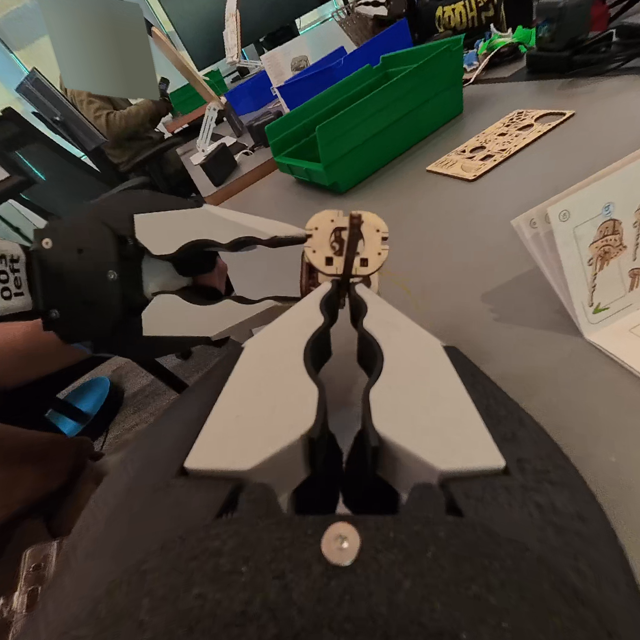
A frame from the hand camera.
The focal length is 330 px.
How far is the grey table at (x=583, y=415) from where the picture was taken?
around 0.168 metres
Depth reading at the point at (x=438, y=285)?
around 0.285 metres
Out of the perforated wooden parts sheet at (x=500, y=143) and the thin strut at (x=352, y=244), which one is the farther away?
the perforated wooden parts sheet
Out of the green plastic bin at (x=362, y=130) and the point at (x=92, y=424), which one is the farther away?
the point at (x=92, y=424)
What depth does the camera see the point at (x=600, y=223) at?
around 0.175 metres
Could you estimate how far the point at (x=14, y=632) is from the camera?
around 0.200 metres
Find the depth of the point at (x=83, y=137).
around 1.627 metres
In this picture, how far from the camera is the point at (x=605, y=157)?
around 0.303 metres
